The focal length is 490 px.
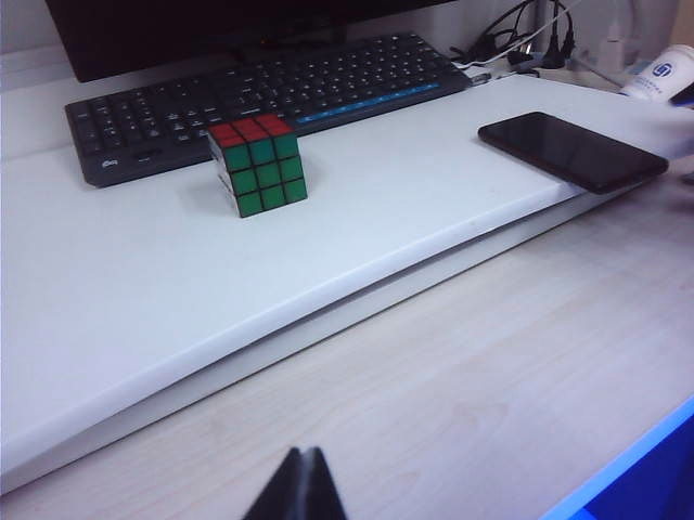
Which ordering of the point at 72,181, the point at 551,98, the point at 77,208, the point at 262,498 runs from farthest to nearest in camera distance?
the point at 551,98 > the point at 72,181 > the point at 77,208 > the point at 262,498

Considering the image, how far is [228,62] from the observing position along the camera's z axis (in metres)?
0.597

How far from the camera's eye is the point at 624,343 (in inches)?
12.04

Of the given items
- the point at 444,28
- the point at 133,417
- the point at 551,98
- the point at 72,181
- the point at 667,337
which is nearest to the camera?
the point at 133,417

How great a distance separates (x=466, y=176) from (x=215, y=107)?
281 millimetres

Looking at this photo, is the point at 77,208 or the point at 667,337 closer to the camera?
the point at 667,337

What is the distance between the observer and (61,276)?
1.127 ft

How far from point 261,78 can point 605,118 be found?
364 millimetres

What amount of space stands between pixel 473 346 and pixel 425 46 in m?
0.459

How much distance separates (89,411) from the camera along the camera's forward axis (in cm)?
24.4

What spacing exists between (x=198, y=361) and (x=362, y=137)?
1.018 feet

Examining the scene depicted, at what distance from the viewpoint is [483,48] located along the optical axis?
75.2 cm

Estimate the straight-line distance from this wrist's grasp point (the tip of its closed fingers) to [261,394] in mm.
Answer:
213

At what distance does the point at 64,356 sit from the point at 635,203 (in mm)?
457

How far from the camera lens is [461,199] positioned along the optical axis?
377 mm

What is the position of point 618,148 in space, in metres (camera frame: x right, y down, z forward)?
(0.212, -0.091, 0.400)

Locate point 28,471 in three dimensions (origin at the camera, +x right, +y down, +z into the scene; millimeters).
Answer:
(-165, 106, 247)

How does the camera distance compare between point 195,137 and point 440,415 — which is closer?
point 440,415

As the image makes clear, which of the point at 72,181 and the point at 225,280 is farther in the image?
the point at 72,181

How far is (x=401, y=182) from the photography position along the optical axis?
412 millimetres

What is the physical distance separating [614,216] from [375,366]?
266mm

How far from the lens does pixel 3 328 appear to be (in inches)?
11.85

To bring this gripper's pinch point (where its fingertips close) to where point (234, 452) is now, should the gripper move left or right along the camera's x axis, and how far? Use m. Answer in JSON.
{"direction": "left", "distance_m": 0.056}

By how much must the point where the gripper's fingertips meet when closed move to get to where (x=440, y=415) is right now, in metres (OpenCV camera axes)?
(0.056, 0.048, 0.179)

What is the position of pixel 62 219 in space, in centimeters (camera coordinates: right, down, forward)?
(-24.9, -3.6, 41.9)

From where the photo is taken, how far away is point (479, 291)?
357 millimetres

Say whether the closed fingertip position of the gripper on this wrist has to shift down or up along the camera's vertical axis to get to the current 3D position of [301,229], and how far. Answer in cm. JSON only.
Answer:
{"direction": "up", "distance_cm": 6.2}
